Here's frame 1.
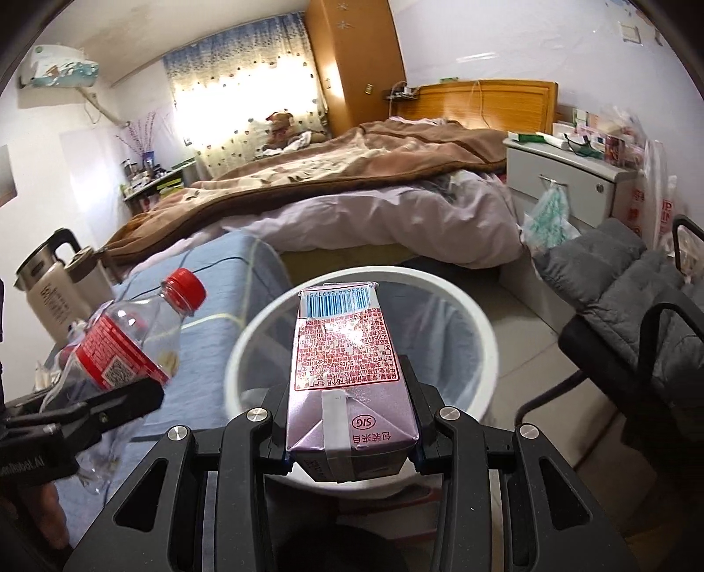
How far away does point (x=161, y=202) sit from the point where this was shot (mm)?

around 1414 mm

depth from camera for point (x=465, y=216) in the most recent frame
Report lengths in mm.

around 716 mm

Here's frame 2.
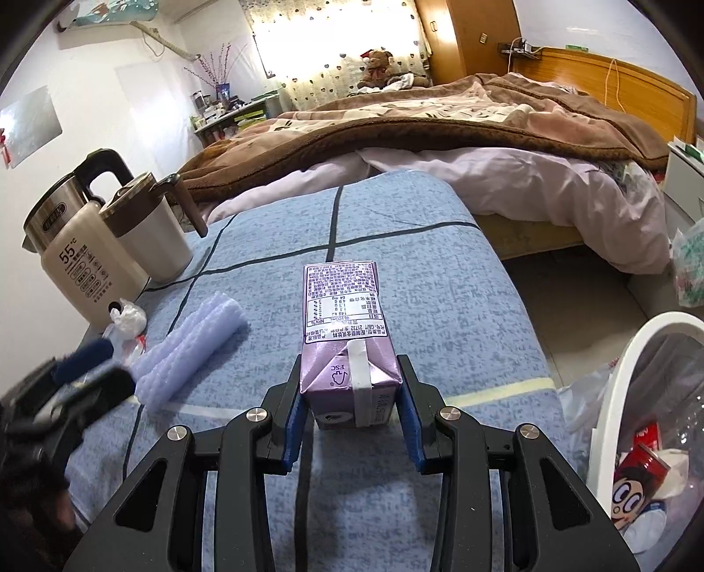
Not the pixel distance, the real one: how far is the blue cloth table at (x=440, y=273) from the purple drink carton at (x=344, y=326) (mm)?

around 111 mm

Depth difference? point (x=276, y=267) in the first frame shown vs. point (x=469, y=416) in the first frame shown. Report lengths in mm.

around 496 mm

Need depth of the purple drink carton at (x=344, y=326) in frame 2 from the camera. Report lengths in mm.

around 105 mm

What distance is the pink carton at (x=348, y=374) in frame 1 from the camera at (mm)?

around 82 mm

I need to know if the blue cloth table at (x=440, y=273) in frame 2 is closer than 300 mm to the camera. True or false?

true

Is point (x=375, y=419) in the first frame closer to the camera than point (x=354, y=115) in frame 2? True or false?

true

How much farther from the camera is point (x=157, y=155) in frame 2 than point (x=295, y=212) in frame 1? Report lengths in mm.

696 mm

